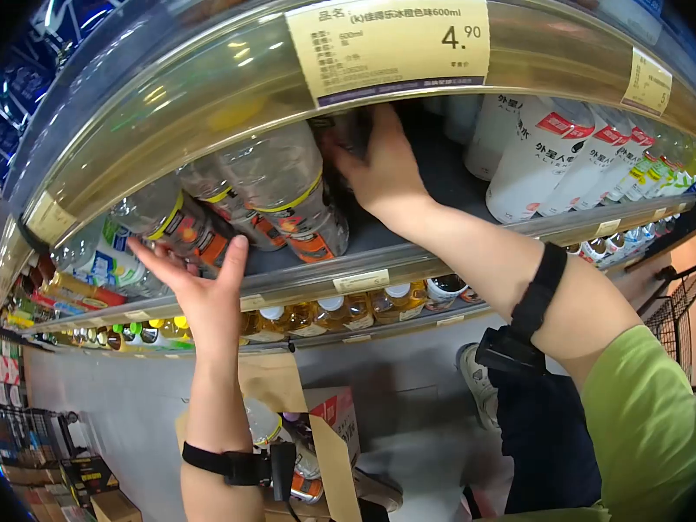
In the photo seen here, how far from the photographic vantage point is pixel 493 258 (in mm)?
177

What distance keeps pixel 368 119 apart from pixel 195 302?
234 millimetres

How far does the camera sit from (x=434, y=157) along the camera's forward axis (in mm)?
358

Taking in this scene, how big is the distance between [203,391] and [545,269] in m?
0.29

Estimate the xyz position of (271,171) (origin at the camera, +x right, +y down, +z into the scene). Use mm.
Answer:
(-49, -57, 160)

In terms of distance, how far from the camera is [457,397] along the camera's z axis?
0.67 meters

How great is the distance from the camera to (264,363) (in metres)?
0.42

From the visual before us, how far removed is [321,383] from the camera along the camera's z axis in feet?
2.42

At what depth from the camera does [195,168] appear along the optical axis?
0.19 m

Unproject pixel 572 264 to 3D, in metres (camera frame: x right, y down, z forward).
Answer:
(0.165, 0.002, 0.146)

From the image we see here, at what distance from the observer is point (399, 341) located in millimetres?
748

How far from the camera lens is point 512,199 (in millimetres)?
250

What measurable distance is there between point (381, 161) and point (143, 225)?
22.7 cm

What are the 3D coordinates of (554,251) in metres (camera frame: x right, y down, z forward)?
(0.157, -0.008, 0.160)

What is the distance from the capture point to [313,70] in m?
0.07
